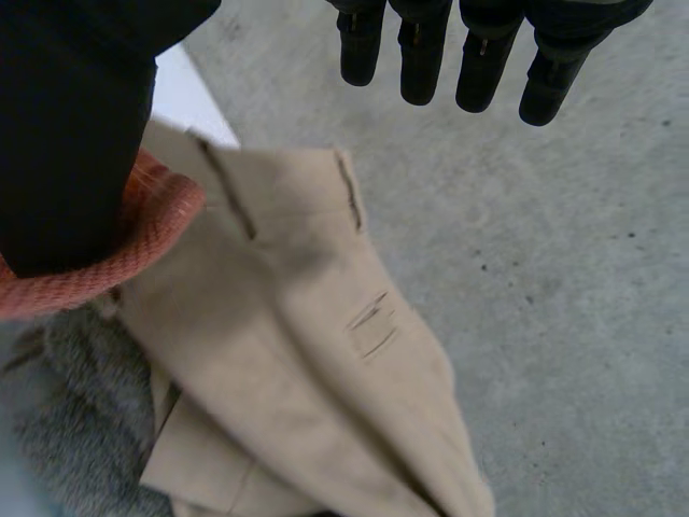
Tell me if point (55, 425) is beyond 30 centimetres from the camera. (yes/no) no
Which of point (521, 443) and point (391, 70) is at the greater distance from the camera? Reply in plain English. From the camera's viewpoint, the farther of point (521, 443) and point (391, 70) is point (521, 443).
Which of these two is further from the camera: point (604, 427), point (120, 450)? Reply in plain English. Between point (604, 427) and point (120, 450), the greater distance from the camera belongs to point (604, 427).
